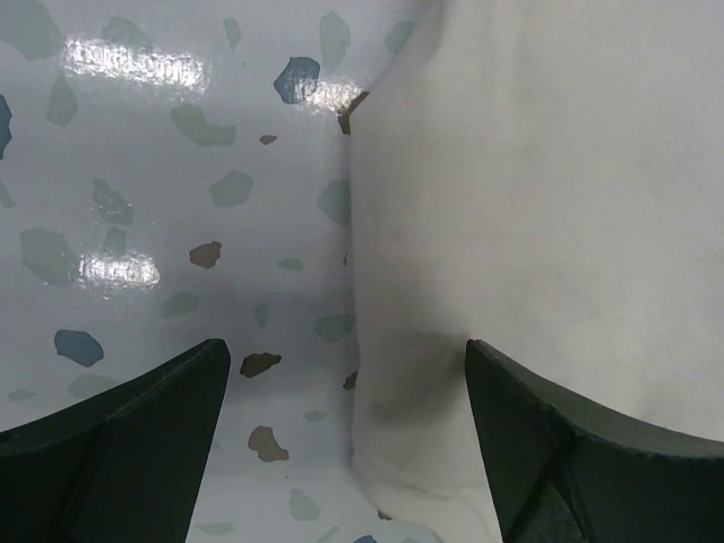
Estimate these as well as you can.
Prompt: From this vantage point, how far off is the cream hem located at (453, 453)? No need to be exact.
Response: About 17 centimeters.

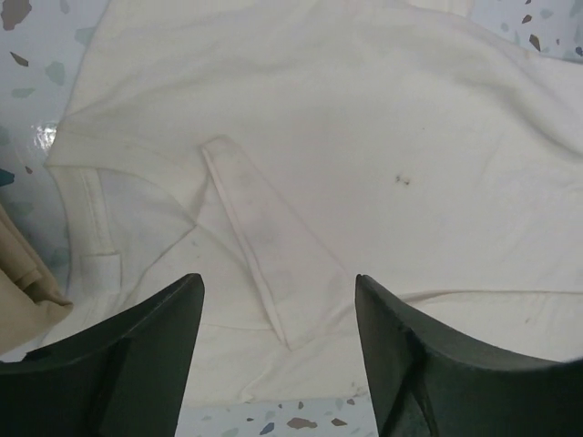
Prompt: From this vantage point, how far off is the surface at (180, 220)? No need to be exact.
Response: About 26 centimeters.

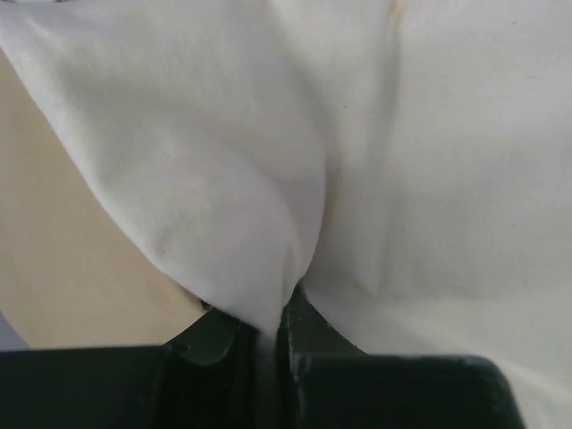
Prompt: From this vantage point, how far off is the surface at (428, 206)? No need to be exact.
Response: About 15 centimeters.

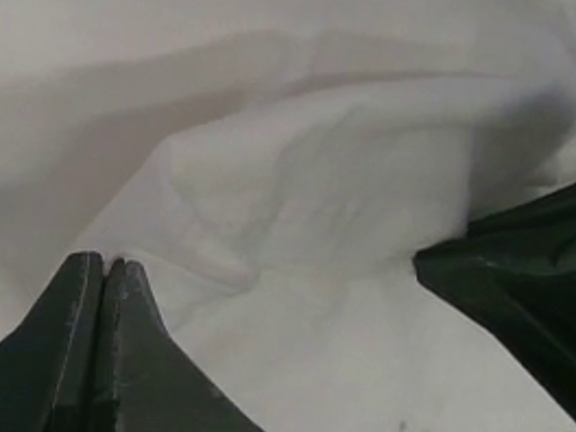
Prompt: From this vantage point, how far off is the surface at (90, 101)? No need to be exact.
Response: About 21 centimeters.

